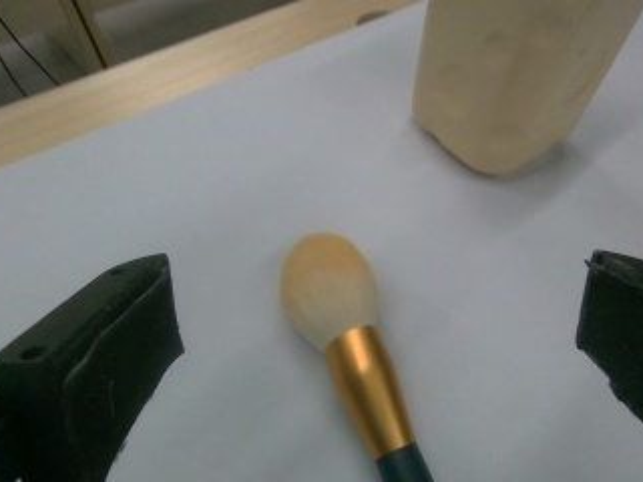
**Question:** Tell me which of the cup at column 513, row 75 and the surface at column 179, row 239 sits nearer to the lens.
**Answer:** cup at column 513, row 75

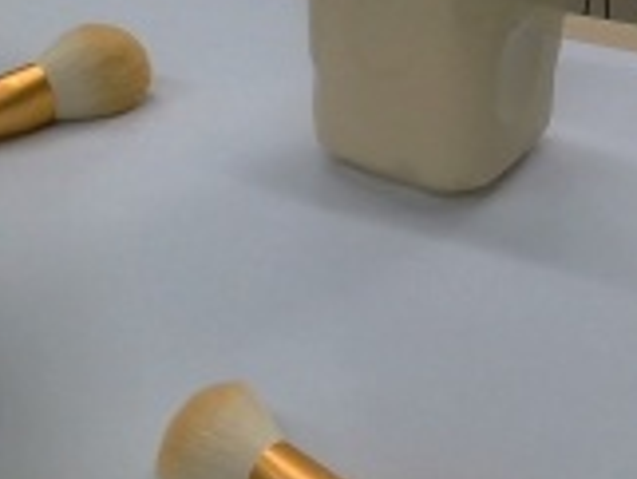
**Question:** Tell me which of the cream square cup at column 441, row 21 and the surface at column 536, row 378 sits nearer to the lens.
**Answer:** surface at column 536, row 378

